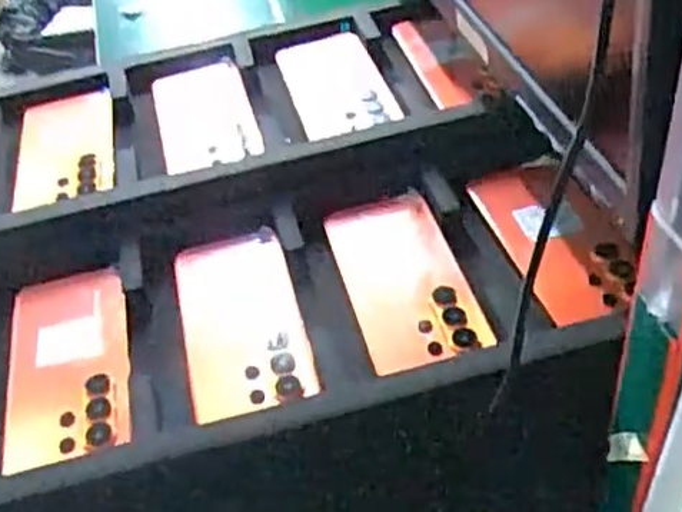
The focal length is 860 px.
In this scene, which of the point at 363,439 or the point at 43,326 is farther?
the point at 43,326

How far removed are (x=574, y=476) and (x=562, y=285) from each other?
0.128 m

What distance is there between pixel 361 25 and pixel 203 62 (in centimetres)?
15.6

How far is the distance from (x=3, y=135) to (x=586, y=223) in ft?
1.693

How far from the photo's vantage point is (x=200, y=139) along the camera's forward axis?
32.70 inches

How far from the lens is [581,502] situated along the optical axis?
584 mm

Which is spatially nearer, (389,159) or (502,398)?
(502,398)

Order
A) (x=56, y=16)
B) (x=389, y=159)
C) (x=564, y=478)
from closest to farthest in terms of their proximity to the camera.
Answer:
(x=564, y=478) → (x=389, y=159) → (x=56, y=16)

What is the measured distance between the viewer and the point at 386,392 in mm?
518

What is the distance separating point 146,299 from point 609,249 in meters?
0.329

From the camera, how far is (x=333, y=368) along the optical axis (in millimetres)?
548

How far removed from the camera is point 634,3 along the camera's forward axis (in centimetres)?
35.2

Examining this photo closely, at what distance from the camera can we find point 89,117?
77.9 cm

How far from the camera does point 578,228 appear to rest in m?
0.614

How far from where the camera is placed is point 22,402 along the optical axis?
1.799ft

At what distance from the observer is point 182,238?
0.647m

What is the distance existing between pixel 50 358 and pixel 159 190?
15.2 centimetres

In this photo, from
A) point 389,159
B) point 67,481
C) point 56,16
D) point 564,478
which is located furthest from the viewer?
point 56,16

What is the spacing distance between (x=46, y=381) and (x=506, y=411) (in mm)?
296

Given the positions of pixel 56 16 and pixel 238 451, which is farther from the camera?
pixel 56 16

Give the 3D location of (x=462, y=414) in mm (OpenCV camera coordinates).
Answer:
(73, 95, 517)

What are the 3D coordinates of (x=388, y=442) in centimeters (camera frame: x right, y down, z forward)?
(2.9, 11.5, 53.1)

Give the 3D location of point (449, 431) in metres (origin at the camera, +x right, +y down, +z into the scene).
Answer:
(0.066, 0.107, 0.527)
